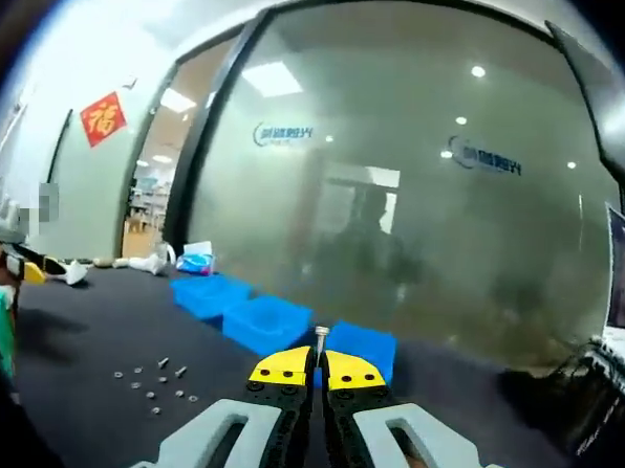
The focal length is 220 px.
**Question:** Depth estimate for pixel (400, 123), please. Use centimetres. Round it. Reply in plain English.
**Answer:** Somewhere near 55 cm.

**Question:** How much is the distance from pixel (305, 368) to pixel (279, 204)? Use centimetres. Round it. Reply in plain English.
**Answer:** About 63 cm.

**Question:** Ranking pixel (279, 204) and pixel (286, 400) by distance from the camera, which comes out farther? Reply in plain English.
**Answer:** Pixel (279, 204) is further away.

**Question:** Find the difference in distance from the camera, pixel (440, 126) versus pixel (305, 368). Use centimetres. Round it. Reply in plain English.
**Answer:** Approximately 41 cm.

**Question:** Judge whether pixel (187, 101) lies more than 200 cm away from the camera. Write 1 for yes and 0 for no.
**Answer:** 0

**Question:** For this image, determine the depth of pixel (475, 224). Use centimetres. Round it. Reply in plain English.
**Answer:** 45 cm or so.

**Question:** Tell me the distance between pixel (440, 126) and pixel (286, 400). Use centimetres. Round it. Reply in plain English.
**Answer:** 68 cm or so.

